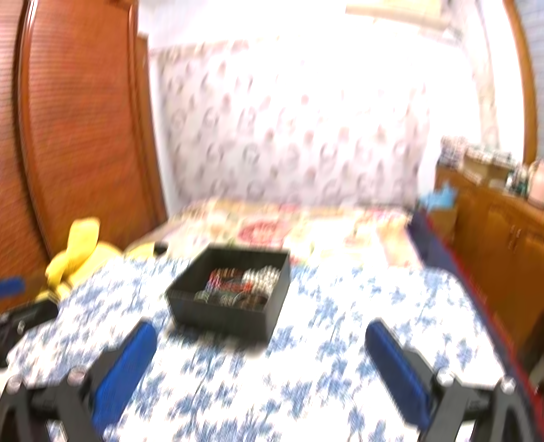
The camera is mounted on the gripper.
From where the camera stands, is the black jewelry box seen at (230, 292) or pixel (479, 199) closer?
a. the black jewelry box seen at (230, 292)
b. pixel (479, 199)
a
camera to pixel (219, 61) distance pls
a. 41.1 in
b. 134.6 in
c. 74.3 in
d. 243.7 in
c
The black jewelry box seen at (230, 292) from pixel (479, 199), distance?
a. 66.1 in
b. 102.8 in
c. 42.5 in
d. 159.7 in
a
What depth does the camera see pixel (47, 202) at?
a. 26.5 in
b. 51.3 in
a
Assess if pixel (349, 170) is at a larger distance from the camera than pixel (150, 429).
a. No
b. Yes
b
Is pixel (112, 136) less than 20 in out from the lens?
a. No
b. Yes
a
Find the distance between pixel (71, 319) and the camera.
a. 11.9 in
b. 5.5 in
a
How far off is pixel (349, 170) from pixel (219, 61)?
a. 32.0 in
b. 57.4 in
b
